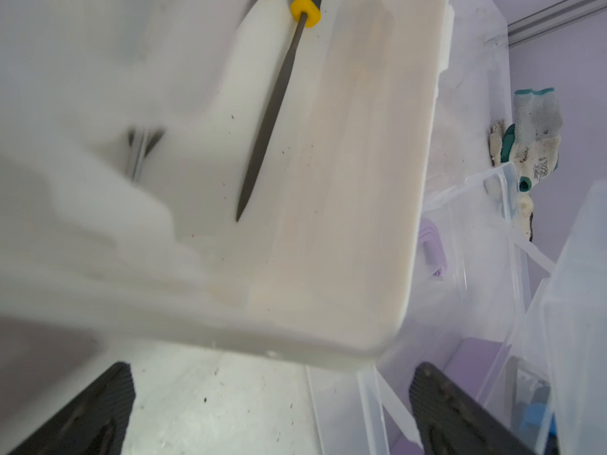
The surface at (4, 152) has a depth from the camera of 0.082 meters.
The distance between the lens and the surface at (251, 73) is 0.149 meters.
In camera coordinates, the surface at (19, 47) has a depth of 0.084 meters.
